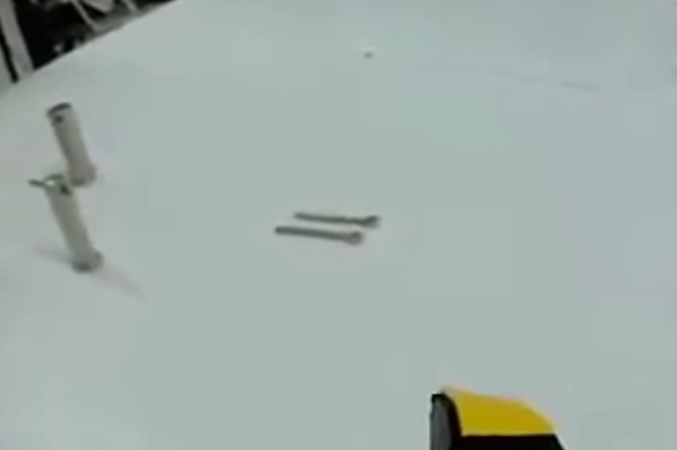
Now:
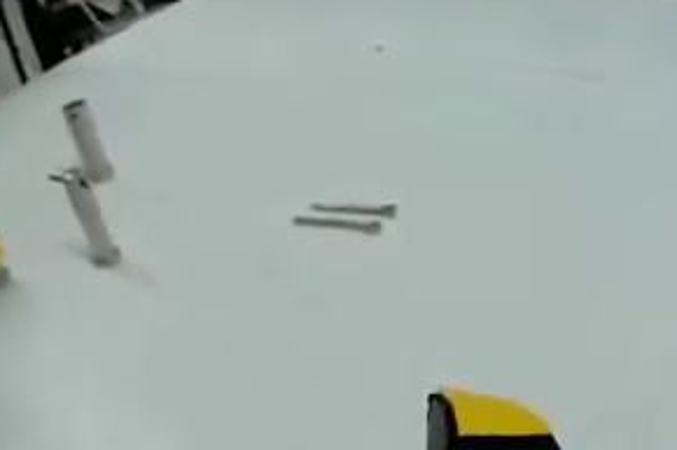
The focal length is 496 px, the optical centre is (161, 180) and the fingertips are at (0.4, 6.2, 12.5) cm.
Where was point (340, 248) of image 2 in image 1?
[326, 256]
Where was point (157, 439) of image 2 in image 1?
[136, 445]
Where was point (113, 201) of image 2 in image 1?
[95, 205]
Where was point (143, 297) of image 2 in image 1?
[127, 303]
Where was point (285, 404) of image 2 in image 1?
[267, 412]
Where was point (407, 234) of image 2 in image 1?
[393, 242]
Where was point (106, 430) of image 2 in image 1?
[85, 434]
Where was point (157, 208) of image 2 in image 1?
[142, 210]
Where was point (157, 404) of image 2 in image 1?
[136, 411]
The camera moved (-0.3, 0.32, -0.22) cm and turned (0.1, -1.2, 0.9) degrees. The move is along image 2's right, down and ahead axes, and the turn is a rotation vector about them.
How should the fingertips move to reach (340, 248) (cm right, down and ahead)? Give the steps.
In image 1: (326, 256)
Lens distortion: small
With the camera's turn undone = (326, 256) rotated by (-0.1, 1.2, -0.9) degrees = (339, 255)
Parallax in y = 255 - 248 = 7 px, too small to triangulate
Estimated depth ≈ 25.8 cm
Right of the camera ≈ 9.8 cm
Down from the camera ≈ 3.8 cm
From the fingertips = (right, down, depth) - fingertips = (9.8, 3.8, 25.8) - (0.4, 6.2, 12.5) = (9.4, -2.4, 13.3) cm
Would closing now pinch that exact spot? no
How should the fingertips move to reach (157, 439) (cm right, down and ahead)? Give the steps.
In image 1: (136, 445)
Lens distortion: too large to triangulate
Estimated depth ≈ 18.9 cm
Right of the camera ≈ -0.2 cm
Down from the camera ≈ 11.0 cm
From the fingertips = (right, down, depth) - fingertips = (-0.2, 11.0, 18.9) - (0.4, 6.2, 12.5) = (-0.6, 4.8, 6.4) cm
Would closing now pinch that exact spot? no
